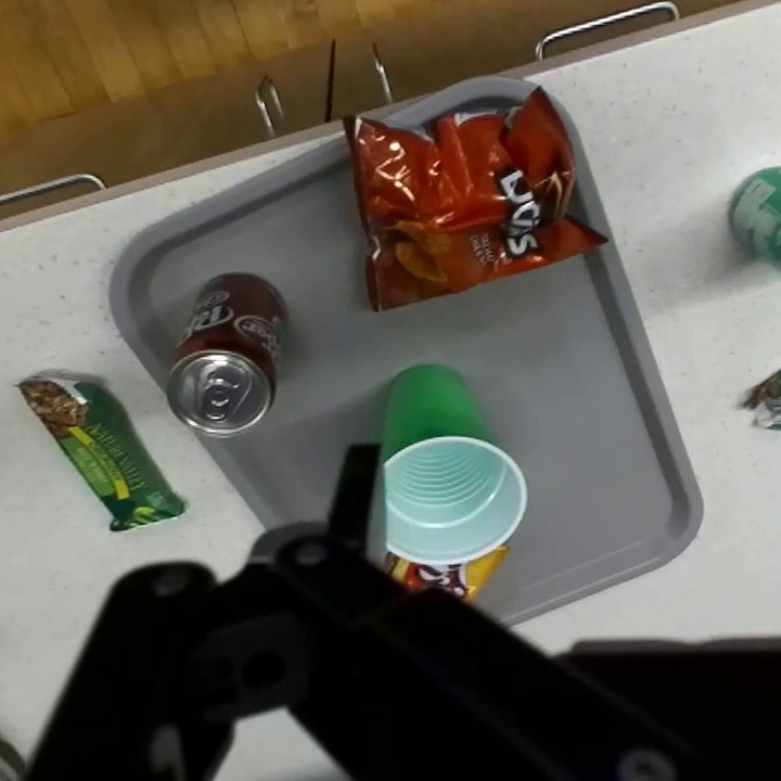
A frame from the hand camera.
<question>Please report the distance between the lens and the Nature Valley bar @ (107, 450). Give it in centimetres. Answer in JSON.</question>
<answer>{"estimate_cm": 52}</answer>
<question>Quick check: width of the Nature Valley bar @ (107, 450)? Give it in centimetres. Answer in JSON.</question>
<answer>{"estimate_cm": 4}</answer>
